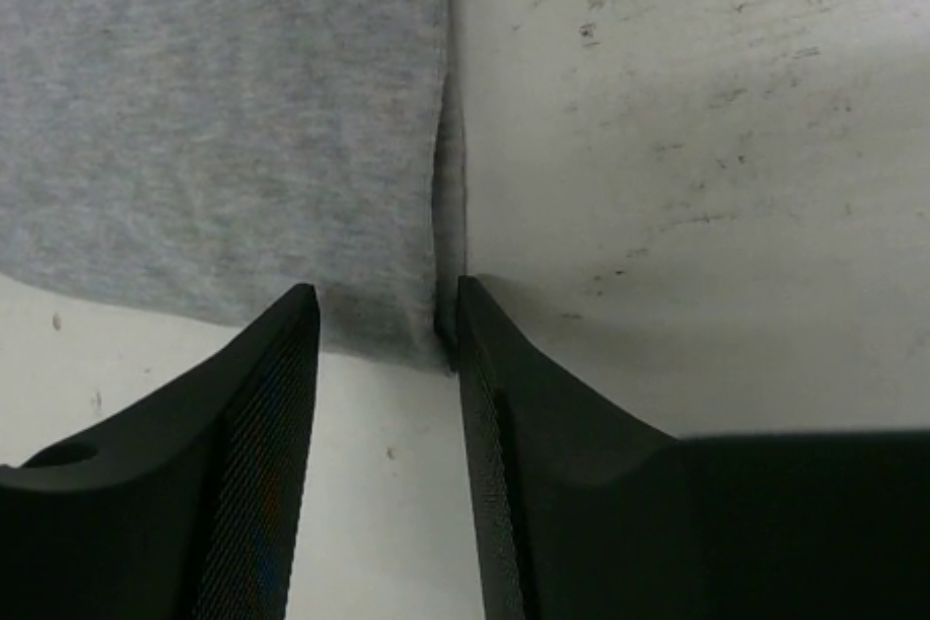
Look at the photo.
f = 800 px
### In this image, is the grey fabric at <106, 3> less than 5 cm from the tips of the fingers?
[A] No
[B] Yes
A

